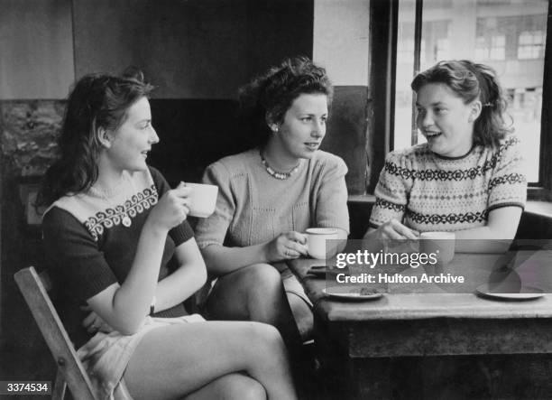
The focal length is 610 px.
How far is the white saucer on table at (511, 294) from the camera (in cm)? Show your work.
Opposite edges: (476, 291), (545, 294)
Real size ≈ 12.7 cm
Apparent size = sqrt((545 - 476)^2 + (294 - 291)^2) = 69 px
Depth = focal length * real size / apparent size = 610 * 12.7 / 69 = 112.3 cm
